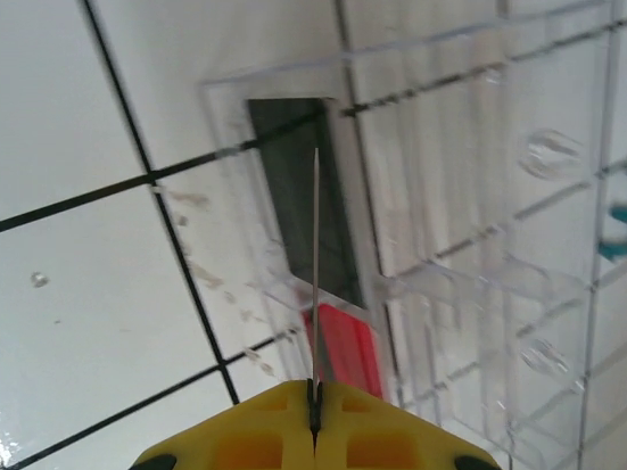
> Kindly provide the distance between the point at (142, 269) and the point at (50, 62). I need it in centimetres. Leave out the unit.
8
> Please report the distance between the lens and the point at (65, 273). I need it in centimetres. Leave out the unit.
18
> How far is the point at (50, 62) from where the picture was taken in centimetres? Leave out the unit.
15
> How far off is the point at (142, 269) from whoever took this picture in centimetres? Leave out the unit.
19
